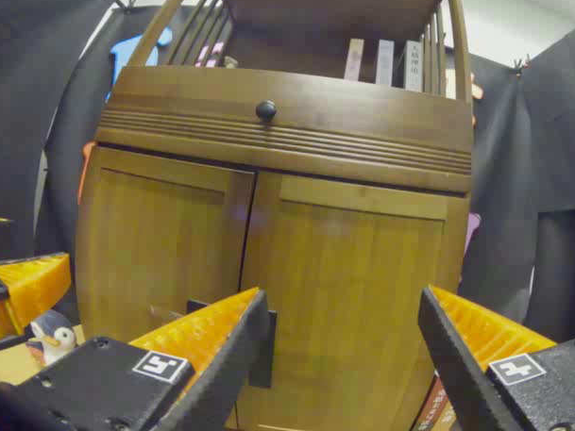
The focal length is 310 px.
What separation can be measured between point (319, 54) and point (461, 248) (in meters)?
0.722

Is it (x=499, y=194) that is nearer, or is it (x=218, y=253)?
(x=218, y=253)

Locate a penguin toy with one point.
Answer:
[53, 337]

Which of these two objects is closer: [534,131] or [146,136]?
[146,136]

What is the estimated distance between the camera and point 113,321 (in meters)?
0.399

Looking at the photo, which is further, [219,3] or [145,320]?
[219,3]

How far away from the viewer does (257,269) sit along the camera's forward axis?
36.8cm

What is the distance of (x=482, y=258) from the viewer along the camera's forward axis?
0.943 m

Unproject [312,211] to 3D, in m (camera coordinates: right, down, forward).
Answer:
(0.030, -0.005, 0.361)

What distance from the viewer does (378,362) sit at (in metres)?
0.348

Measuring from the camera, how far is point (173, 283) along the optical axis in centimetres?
38.2

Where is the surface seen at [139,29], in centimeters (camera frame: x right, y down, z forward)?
(-70.0, -85.0, 96.5)

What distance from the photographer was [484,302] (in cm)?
92.6

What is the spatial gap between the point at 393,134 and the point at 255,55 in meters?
0.637

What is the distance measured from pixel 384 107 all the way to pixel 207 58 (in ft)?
1.798

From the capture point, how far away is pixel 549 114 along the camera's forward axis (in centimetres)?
77.5

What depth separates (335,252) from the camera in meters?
0.357

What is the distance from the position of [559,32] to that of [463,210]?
1.905 meters
